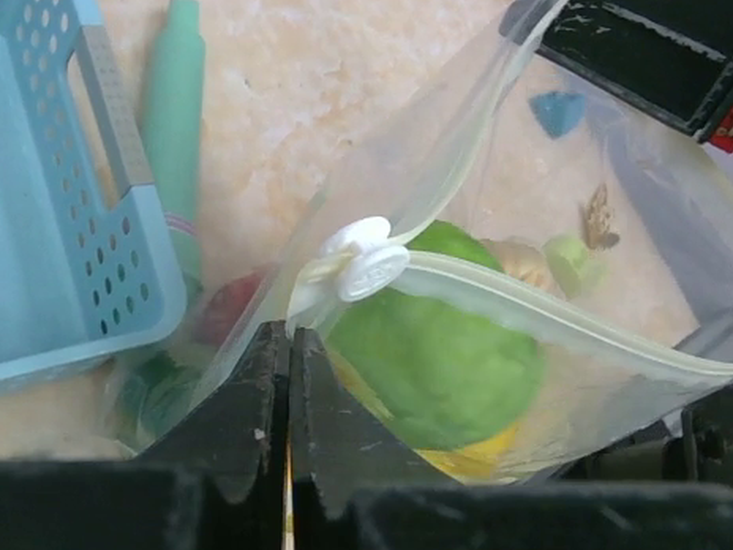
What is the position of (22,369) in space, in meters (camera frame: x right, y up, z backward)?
(-0.121, -0.033, -0.228)

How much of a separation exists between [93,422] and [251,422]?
0.248m

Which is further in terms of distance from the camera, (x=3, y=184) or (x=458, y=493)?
(x=3, y=184)

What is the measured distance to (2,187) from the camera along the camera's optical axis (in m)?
0.317

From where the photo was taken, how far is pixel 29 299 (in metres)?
0.307

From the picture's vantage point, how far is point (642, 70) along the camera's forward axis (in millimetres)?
242

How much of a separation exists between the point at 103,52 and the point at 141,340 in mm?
129

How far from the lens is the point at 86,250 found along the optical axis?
314mm

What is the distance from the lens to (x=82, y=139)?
30.2 centimetres

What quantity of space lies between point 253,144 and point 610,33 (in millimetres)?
239

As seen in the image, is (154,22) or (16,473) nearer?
(16,473)

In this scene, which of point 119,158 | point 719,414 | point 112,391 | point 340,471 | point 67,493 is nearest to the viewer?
point 67,493

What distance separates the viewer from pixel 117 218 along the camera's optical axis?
0.937 feet

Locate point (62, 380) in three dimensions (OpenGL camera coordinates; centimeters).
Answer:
(-13.9, -4.8, -29.9)

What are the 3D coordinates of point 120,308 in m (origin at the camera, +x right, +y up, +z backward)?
(-0.109, -0.015, -0.294)

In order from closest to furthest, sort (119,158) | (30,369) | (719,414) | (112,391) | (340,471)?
(340,471), (30,369), (119,158), (112,391), (719,414)

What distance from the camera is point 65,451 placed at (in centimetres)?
29.5

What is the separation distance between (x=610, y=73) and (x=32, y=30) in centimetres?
26.3

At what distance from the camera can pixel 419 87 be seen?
554mm

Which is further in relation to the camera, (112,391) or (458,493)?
(112,391)

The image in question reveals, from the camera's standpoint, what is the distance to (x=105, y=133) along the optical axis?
0.281m

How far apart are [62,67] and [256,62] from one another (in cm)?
17.3

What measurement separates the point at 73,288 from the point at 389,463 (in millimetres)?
283
